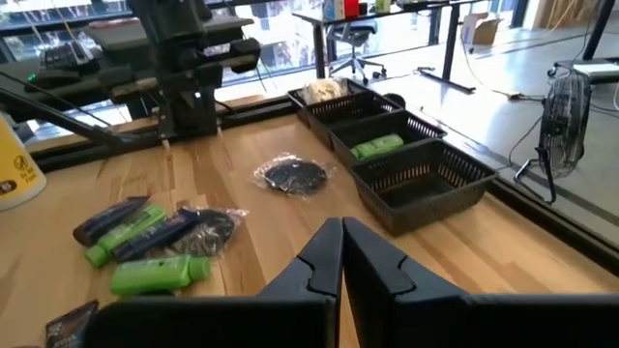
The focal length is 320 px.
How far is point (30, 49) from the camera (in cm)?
278.8
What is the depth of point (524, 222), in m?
0.38
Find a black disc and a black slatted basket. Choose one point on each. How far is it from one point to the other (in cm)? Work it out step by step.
Black disc: at (295, 177), depth ≈ 49.3 cm
Black slatted basket: at (422, 183), depth ≈ 46.2 cm
Offset in the image plane ≈ 18.8 cm
Depth offset = 49.3 − 46.2 = 3.1 cm
Distance = √(offset in the image plane² + depth offset²) = √(18.8² + 3.1²) = 19.1 cm
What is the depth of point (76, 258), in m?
0.39
